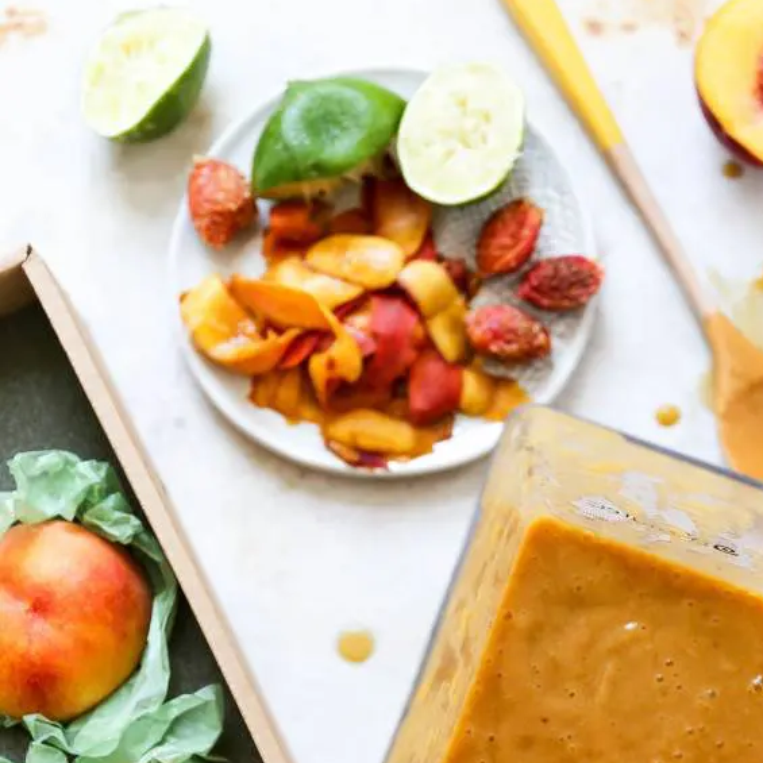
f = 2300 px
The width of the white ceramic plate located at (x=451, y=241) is 159 millimetres.
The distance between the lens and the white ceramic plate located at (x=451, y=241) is 872 millimetres.
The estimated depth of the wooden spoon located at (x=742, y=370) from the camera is 872 millimetres.
